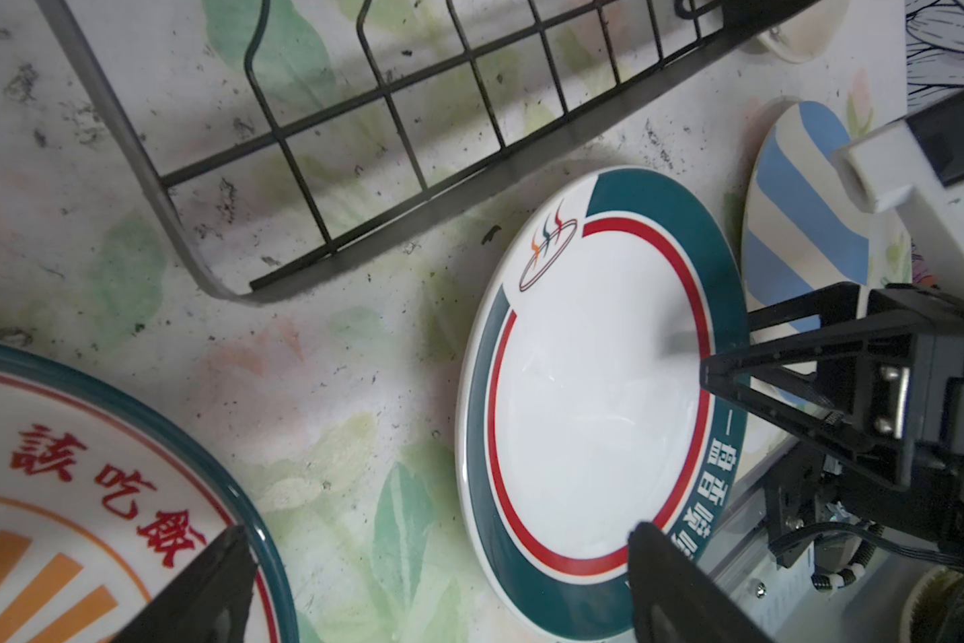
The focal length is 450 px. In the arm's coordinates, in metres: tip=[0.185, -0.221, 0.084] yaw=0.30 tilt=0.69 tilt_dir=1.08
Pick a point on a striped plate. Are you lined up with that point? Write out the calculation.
Striped plate: at (595, 440)
Going straight down, the gripper lands at: (329, 449)
Offset right in the picture ≈ 0.130 m
Offset up in the picture ≈ -0.016 m
Picture right, in the arm's axes = (cos(yaw), sin(yaw)) = (cos(0.30), sin(0.30)) = (0.955, 0.296)
Picture up, in the arm's axes = (-sin(yaw), cos(yaw)) = (-0.296, 0.955)
Move = offset right · picture right + offset up · picture up = 0.130 · (0.955, 0.296) + (-0.016) · (-0.296, 0.955) = (0.129, 0.023) m
Goal = tip + move = (0.185, -0.221) + (0.129, 0.023) = (0.314, -0.198) m
Length of the move = √(0.129² + 0.023²) = 0.131 m
Lined up (within 0.02 m)? 0.131 ≥ 0.02, so no
